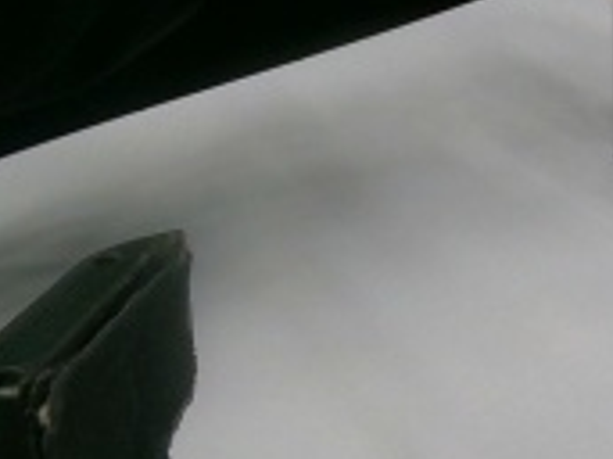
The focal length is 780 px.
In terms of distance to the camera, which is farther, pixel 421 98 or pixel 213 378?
pixel 421 98

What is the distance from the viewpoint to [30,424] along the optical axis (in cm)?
6.5

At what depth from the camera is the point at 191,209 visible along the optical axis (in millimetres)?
454

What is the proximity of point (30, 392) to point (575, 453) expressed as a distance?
0.23 metres

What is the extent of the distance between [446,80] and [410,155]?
104 mm

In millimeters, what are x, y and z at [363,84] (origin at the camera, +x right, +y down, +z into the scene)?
(42, -103, 552)

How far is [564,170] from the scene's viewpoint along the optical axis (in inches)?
15.80

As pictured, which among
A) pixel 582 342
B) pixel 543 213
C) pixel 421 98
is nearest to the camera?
pixel 582 342

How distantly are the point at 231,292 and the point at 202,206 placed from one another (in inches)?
3.57

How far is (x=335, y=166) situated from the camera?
45.8 cm

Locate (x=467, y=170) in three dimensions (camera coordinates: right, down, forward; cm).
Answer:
(9.0, -3.3, 42.3)

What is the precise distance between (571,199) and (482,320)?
10.0 centimetres

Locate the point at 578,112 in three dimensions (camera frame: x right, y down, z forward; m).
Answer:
(0.163, -0.070, 0.450)

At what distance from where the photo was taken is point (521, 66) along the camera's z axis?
521 mm

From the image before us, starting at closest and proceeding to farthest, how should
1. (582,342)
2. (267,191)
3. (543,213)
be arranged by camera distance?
1. (582,342)
2. (543,213)
3. (267,191)

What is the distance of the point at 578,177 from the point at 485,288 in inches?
3.90

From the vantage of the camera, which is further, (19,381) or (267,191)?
(267,191)

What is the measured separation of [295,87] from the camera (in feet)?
1.87

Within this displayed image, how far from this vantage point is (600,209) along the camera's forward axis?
36.6cm

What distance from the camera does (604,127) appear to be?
0.43m

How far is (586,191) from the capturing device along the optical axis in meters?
0.38

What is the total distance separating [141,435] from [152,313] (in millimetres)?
13

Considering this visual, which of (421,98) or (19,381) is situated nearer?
(19,381)
